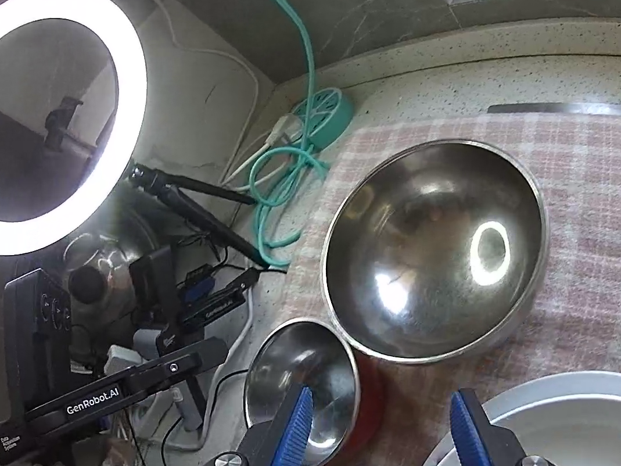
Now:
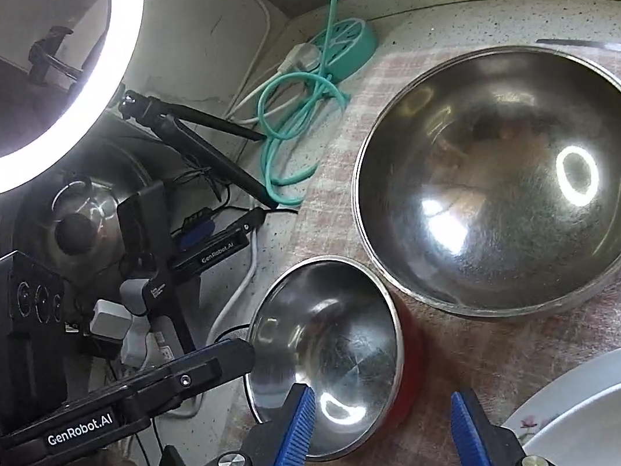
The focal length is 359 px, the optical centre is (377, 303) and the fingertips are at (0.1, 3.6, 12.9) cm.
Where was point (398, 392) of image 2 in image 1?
[355, 421]
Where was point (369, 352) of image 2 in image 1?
[343, 392]
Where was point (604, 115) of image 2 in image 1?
[512, 197]
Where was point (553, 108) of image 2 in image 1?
[473, 191]
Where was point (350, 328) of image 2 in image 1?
[328, 373]
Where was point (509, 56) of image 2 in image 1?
[439, 151]
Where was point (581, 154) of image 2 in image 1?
[495, 228]
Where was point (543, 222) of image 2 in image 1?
[465, 288]
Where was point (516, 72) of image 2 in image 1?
[443, 164]
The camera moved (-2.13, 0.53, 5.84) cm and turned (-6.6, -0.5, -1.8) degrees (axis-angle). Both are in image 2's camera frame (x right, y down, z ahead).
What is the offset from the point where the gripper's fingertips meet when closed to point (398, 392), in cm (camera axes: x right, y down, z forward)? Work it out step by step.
Same point in image 1: (355, 421)
Lens distortion: small
Corrected for the turn = (355, 421) rotated by (6.6, 0.5, 1.8) degrees = (356, 376)
Shift in x = 356 - 398 = -42 px
Pixels from centre = 356 - 377 = -21 px
Depth = (focal length * move right - pixels from centre * move ahead) / shift = (359 * (-2.13) - (-21) * 5.84) / (-42) = (-764.67 - (-122.64)) / (-42) = -642.03 / (-42) = 15.3 cm
Right of the camera = (x - centre x) * depth / focal length = (398 - 377) * 15.3 / 359 = 0.9 cm
Down from the camera = (y - centre y) * depth / focal length = (392 - 303) * 15.3 / 359 = 3.8 cm
From the fingertips = (right, down, depth) - fingertips = (0.9, 3.8, 15.3) - (0.1, 3.6, 12.9) = (0.8, 0.2, 2.4) cm
Is that point where the fingertips would close? no
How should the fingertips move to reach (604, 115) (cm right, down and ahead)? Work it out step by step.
Same point in image 1: (512, 197)
Lens distortion: too large to triangulate
Depth ~ 12.3 cm
Right of the camera ~ 10.4 cm
Down from the camera ~ -8.6 cm
From the fingertips = (right, down, depth) - fingertips = (10.4, -8.6, 12.3) - (0.1, 3.6, 12.9) = (10.3, -12.2, -0.6) cm
Is that point where the fingertips would close? no
